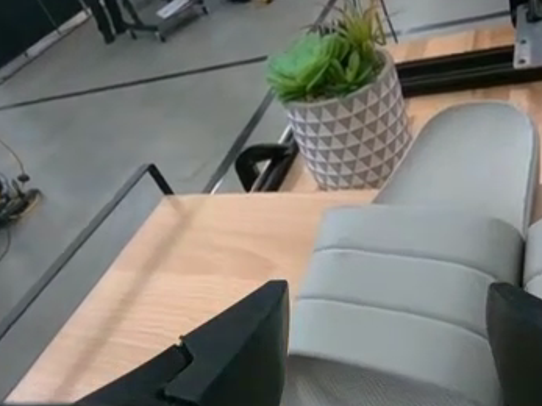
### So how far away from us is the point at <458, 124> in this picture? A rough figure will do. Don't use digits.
thirty centimetres

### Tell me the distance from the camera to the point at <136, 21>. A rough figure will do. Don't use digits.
four hundred thirty-three centimetres

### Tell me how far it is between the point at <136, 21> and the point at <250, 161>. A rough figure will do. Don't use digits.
four hundred two centimetres

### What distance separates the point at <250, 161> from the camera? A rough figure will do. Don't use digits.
seventy-two centimetres

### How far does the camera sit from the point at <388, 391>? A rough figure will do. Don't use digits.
twenty-one centimetres

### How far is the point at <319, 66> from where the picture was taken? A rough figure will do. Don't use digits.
fifty-two centimetres

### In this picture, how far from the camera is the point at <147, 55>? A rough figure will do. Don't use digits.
four hundred five centimetres

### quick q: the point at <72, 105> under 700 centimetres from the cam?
yes

